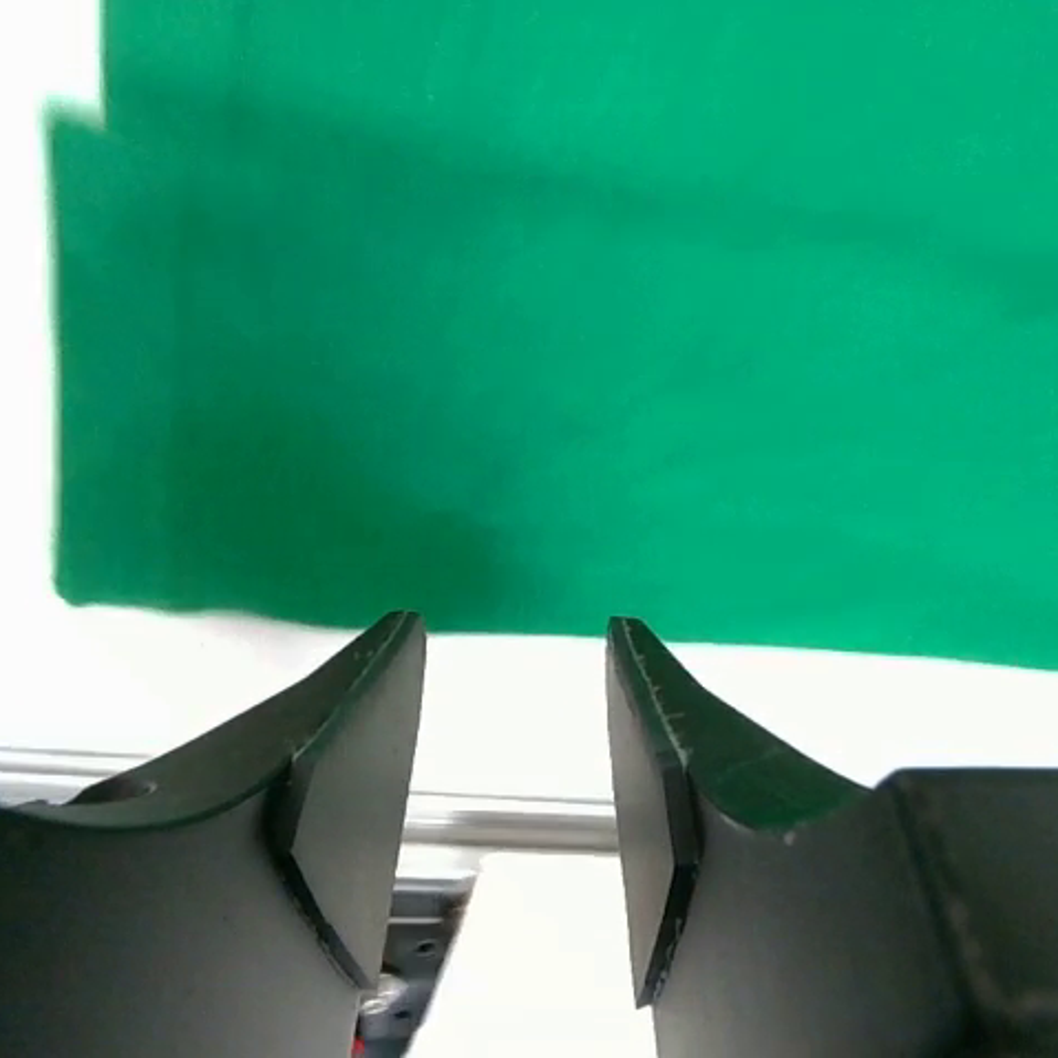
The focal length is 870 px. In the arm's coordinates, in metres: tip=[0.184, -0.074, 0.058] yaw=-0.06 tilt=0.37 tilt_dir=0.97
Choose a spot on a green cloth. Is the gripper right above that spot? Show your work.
Green cloth: pixel (738, 319)
Spot straight below the gripper: (471, 479)
Gap right in the image ≈ 0.058 m
Gap up in the image ≈ 0.035 m
Image right, in the arm's axes = (cos(yaw), sin(yaw)) = (cos(-0.06), sin(-0.06)) = (0.998, -0.060)
Image up, in the arm's axes = (-sin(yaw), cos(yaw)) = (0.060, 0.998)
Move = gap right × image right + gap up × image up = 0.058 × (0.998, -0.060) + 0.035 × (0.060, 0.998) = (0.060, 0.031) m
New position = tip + move = (0.184, -0.074) + (0.060, 0.031) = (0.244, -0.043) m
Distance to move = √(0.060² + 0.031²) = 0.068 m
Lined up (within 0.02 m)? 0.068 ≥ 0.02, so no
